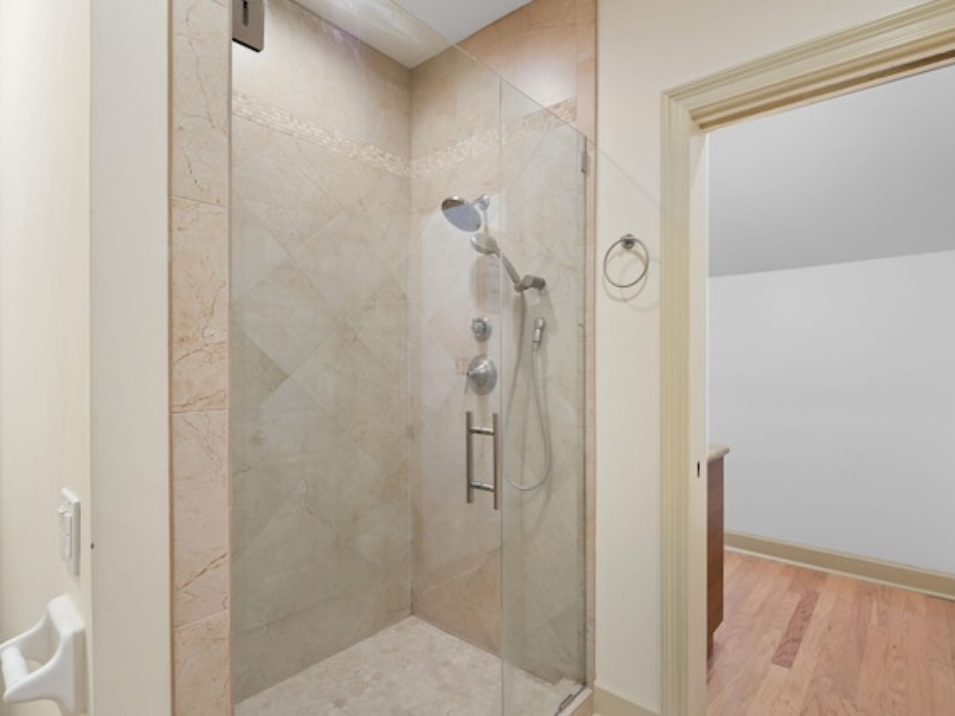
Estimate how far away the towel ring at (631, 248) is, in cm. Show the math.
Opposite edges: (627, 233), (627, 290)
Physical span ~ 18.8 cm
Span in pixels = 290 - 233 = 57 px
Focal length ~ 490 px
Distance = focal length * physical span / span in pixels = 490 * 18.8 / 57 = 161.6 cm
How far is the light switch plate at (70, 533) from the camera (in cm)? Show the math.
Opposite edges: (70, 490), (69, 575)
Physical span ~ 12.9 cm
Span in pixels = sqrt((70 - 69)**2 + (575 - 490)**2) = 85 px
Distance = focal length * physical span / span in pixels = 490 * 12.9 / 85 = 74.4 cm
